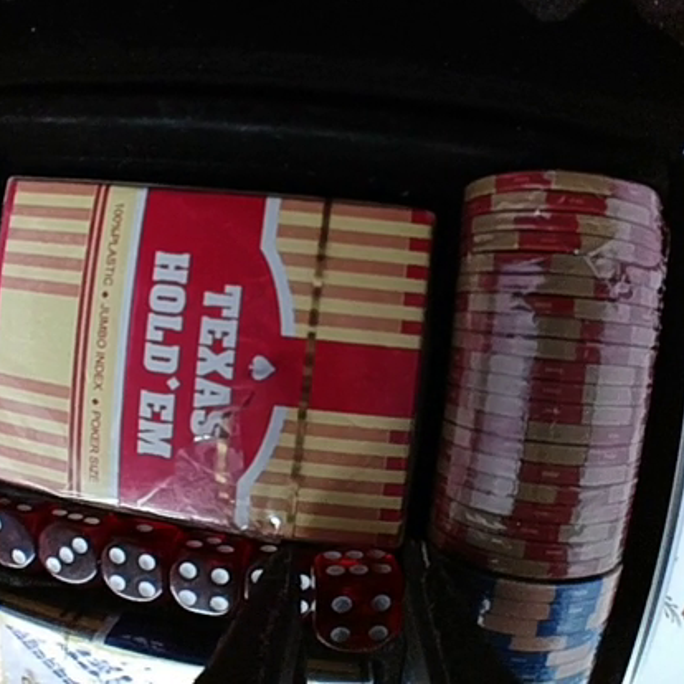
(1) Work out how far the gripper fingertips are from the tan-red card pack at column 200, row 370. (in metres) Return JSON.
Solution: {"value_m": 0.046}
